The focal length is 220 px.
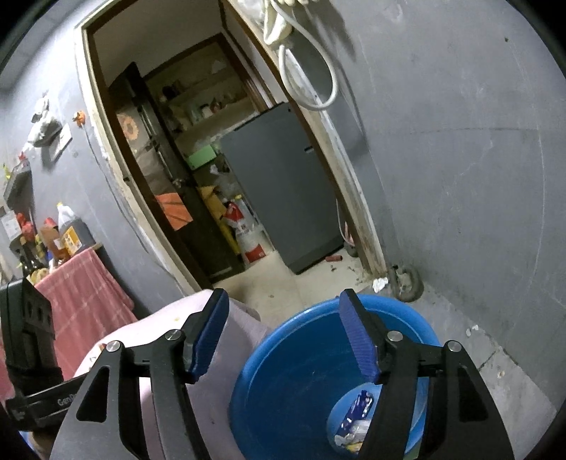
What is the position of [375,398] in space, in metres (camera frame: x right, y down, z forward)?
(0.199, 0.343, 0.330)

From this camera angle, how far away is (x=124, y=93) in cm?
109.2

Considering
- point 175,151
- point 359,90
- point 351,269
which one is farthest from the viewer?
point 175,151

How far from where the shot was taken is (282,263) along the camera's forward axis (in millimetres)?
1481

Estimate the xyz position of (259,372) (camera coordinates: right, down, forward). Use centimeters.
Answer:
(-3.3, 20.6, 28.1)

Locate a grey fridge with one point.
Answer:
(283, 184)

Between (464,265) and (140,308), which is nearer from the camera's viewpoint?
(464,265)

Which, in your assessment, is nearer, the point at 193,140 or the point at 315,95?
the point at 315,95

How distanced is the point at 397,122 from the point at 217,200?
1403mm

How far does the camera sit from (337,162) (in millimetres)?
710

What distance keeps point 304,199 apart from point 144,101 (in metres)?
1.440

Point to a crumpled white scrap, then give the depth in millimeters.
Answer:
[380, 283], 830 millimeters

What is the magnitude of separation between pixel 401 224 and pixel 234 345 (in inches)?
27.80

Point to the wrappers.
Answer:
(354, 421)

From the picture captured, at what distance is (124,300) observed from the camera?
0.646 meters

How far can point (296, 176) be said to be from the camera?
3.505ft

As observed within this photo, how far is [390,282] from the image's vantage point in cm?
79.3

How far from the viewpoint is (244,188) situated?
3.406 ft

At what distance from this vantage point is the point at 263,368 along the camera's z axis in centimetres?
28.9

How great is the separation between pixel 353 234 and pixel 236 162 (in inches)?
25.01

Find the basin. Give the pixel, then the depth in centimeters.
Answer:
(389, 304), 25.1 centimeters
